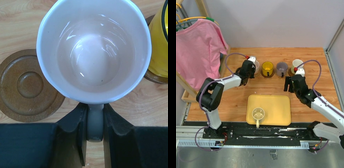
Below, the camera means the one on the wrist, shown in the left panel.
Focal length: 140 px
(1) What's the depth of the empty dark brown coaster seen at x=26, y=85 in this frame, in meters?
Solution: Approx. 0.214 meters.
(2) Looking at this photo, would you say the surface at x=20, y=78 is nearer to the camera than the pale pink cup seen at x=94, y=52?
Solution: No.
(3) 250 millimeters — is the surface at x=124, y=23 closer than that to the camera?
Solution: Yes.
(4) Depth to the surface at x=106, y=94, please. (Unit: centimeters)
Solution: Approx. 10.8 centimeters.
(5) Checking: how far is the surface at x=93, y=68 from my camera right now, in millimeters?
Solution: Approx. 136 millimeters.
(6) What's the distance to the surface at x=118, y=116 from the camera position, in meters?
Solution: Approx. 0.095 meters.
